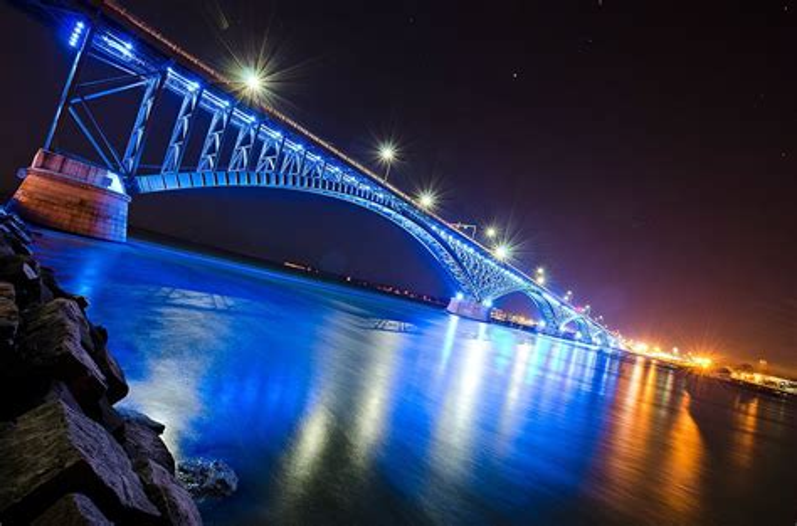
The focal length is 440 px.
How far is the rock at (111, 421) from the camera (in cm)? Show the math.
Endpoints: (104, 396), (119, 440)
Actual span ≈ 27.0 cm
Span in pixels = √((119 − 104)² + (440 − 396)²) = 46 px
Depth = focal length × actual span / span in pixels = 440 × 27.0 / 46 = 258.3 cm
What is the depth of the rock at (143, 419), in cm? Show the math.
Endpoints: (115, 408), (164, 430)
Actual span ≈ 39.8 cm
Span in pixels = √((164 − 115)² + (430 − 408)²) = 54 px
Depth = focal length × actual span / span in pixels = 440 × 39.8 / 54 = 324.3 cm
